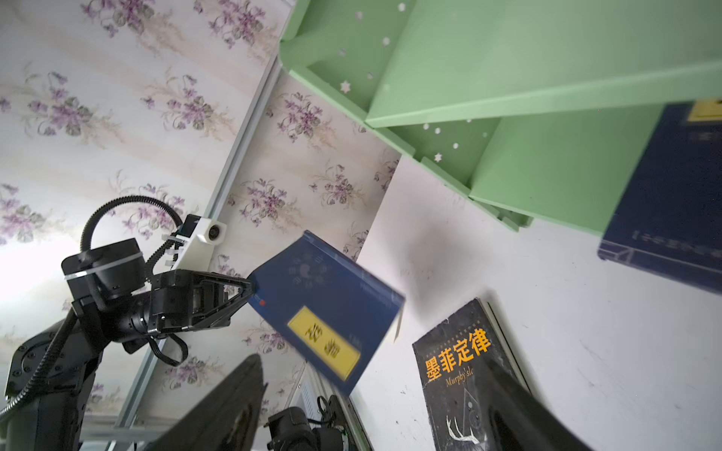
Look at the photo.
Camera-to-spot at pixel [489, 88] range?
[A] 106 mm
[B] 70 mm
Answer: [A] 106 mm
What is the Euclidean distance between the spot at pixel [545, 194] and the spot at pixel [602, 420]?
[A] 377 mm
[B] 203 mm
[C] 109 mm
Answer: [B] 203 mm
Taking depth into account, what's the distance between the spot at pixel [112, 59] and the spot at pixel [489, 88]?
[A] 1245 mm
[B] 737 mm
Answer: [B] 737 mm
